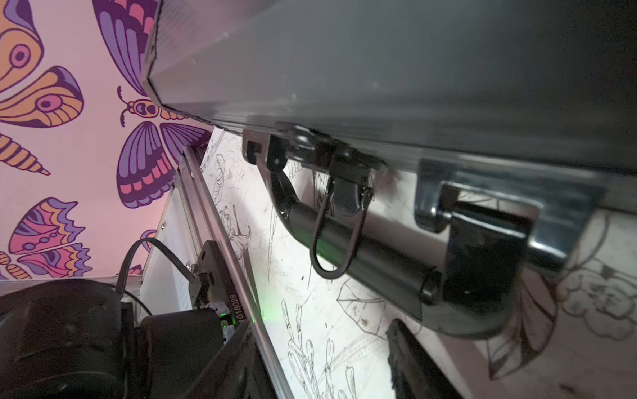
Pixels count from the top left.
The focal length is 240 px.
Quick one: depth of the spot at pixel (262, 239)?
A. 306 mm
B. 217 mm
B
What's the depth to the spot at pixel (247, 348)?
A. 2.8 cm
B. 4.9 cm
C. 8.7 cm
C
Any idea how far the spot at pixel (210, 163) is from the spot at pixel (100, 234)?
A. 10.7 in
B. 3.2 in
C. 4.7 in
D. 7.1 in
A
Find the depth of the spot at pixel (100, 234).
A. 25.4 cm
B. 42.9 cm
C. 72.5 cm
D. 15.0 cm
B
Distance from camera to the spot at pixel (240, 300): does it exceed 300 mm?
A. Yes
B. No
B
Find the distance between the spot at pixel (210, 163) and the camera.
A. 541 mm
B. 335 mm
B
